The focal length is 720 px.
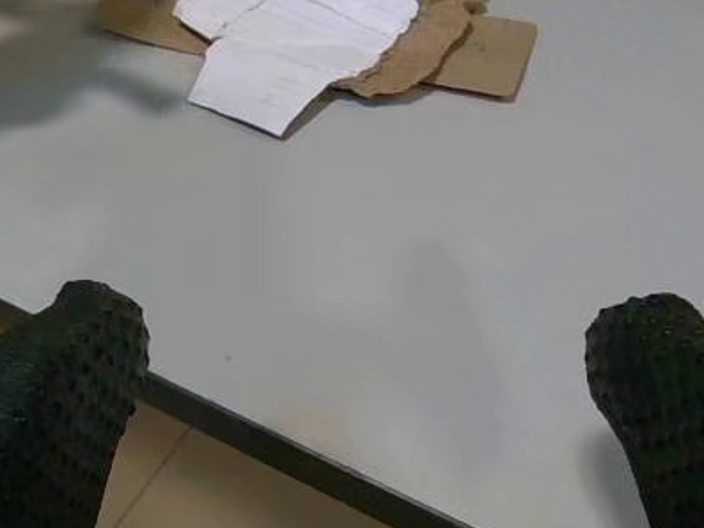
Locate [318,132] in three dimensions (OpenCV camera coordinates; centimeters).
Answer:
(-1.1, -4.1, 22.4)

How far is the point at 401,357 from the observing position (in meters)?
0.165

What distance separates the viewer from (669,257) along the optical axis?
18.3cm

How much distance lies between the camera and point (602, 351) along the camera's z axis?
0.326ft

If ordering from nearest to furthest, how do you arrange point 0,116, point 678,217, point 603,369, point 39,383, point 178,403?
point 39,383
point 603,369
point 178,403
point 678,217
point 0,116

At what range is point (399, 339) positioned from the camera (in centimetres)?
16.8

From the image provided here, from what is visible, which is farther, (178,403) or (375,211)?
(375,211)

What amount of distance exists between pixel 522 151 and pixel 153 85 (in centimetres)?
12.4

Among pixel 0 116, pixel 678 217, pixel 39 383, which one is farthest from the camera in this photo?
pixel 0 116

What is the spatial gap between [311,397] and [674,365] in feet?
0.294

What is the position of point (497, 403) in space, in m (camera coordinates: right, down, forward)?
(0.031, 0.030, 0.156)

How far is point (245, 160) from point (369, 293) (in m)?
0.064

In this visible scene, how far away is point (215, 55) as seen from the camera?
0.242 m

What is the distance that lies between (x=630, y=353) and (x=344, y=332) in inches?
3.42

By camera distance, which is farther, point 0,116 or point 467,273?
point 0,116

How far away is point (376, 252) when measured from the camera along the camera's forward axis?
0.615 feet

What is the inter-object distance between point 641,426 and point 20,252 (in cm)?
16.2

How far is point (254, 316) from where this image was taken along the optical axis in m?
0.174

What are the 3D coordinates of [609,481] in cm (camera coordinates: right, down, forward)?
(5.0, 4.3, 14.3)

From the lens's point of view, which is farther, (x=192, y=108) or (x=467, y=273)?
(x=192, y=108)

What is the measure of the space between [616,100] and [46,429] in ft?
0.690

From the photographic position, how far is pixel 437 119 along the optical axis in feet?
0.748

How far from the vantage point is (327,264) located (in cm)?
18.5
